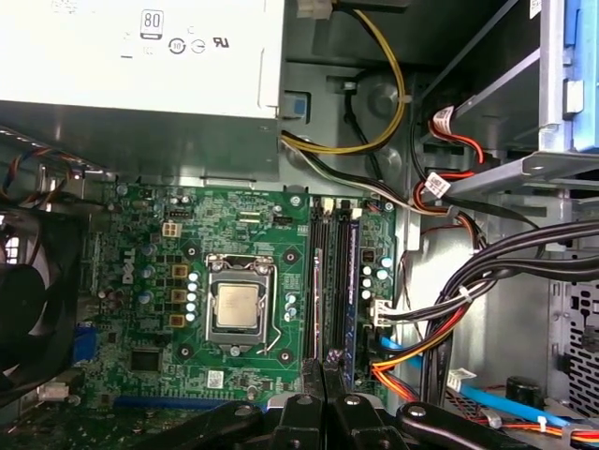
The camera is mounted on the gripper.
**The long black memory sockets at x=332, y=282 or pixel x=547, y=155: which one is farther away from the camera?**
The long black memory sockets at x=332, y=282.

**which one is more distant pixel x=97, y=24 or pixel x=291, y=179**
Pixel x=291, y=179.

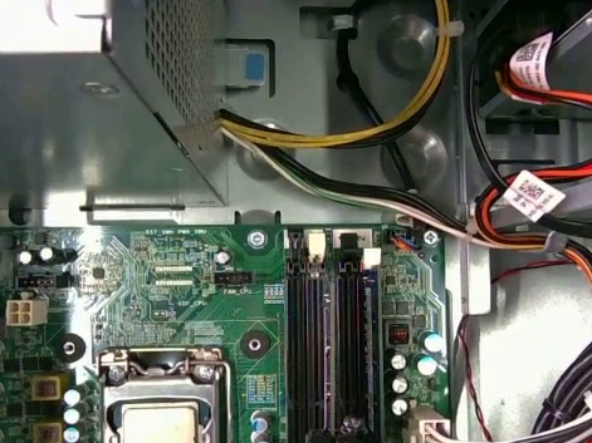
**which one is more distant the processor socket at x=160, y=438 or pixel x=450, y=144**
Pixel x=450, y=144.

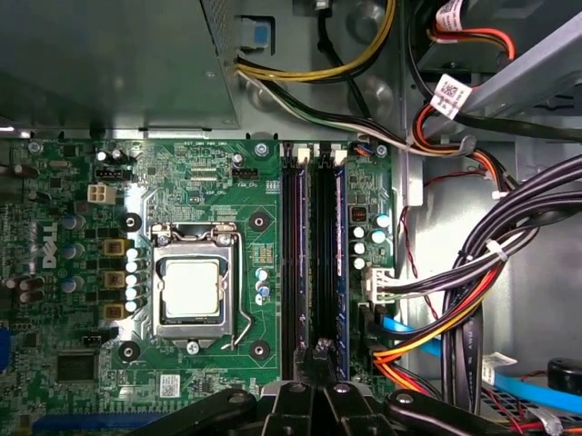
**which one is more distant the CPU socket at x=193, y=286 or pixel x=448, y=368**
The CPU socket at x=193, y=286.

